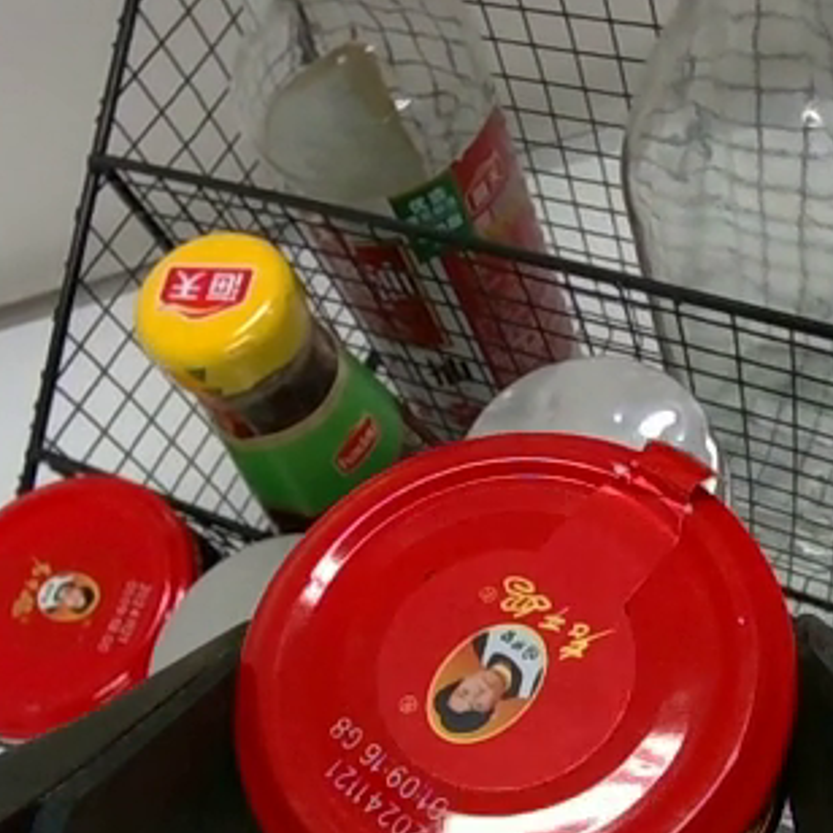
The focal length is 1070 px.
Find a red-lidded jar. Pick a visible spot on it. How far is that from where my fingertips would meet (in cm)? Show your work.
Where the fingertips would meet: at (533, 641), depth ≈ 14.9 cm
Red-lidded jar: at (515, 718), depth ≈ 11.6 cm
Forward = object depth - fingertip depth = 11.6 - 14.9 = -3.3 cm
Right of the fingertips ≈ -0.1 cm
Down from the fingertips ≈ 0.4 cm
Distance = √(forward² + right² + down²) = √((-3.3)² + (-0.1)² + 0.4²) = 3.3 cm
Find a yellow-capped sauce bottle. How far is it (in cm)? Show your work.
Location: (304, 415)
Opposite edges: (209, 412), (323, 326)
Span in the image = √((323 - 209)² + (412 - 326)²) = 143 px
Actual span ≈ 3.0 cm
Distance from the camera = focal length · actual span / span in the image = 1070 · 3.0 / 143 = 22.4 cm
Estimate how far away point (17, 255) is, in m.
0.534
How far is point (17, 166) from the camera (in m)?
0.492
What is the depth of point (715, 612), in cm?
12.0
